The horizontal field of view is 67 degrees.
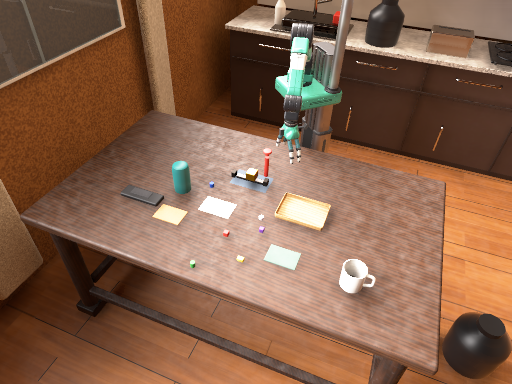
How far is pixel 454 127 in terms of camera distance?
3132 mm

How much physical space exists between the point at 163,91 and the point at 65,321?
1696mm

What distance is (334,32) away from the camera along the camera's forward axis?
3102 mm

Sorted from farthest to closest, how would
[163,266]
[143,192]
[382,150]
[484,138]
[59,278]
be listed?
[382,150], [484,138], [59,278], [143,192], [163,266]

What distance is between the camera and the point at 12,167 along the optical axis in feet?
6.635

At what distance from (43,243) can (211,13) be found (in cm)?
246.6

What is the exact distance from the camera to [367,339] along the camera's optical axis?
4.243 feet

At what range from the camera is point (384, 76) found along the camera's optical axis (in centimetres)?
309.6

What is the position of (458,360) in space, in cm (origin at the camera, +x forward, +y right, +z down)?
(194.9, 102.9, 85.6)

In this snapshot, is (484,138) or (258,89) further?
(258,89)

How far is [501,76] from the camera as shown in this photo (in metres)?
2.782

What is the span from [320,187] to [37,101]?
1568 mm

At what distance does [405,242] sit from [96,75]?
204.4cm

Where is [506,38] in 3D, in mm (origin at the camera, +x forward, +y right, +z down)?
(3219, 2102, -1288)

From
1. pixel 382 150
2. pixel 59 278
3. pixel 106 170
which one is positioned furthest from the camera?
pixel 382 150

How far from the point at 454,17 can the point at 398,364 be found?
3.076 meters

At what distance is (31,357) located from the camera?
199.6 cm

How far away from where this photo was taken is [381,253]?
1.579 m

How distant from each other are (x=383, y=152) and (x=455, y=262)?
1.264 meters

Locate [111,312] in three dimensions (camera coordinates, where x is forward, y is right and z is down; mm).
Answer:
(2203, -830, 692)

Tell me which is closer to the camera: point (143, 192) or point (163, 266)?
point (163, 266)

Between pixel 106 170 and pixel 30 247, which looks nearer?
pixel 106 170

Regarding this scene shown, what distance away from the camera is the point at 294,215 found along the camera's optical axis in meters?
1.726
